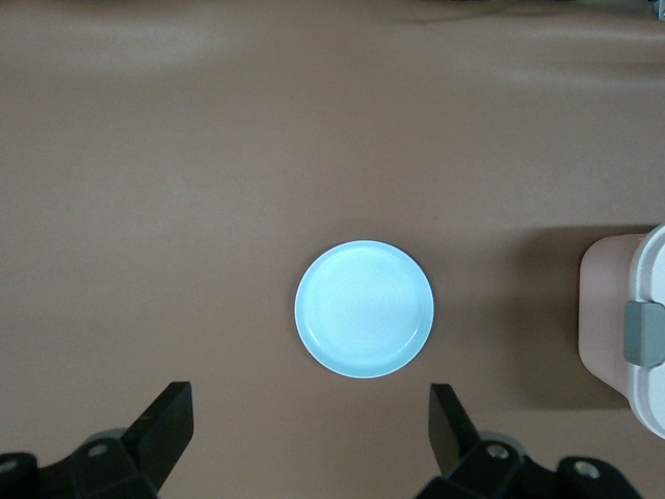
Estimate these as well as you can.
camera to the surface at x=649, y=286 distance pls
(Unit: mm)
Roughly 400mm from the viewpoint.

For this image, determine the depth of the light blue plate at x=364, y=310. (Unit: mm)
Maybe 554mm.

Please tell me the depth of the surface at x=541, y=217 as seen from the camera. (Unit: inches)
It's about 21.7in away.

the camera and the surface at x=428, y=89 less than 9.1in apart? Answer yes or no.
no

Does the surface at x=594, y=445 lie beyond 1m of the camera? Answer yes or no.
no

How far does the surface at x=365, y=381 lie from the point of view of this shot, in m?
Roughly 0.564m from the viewpoint.

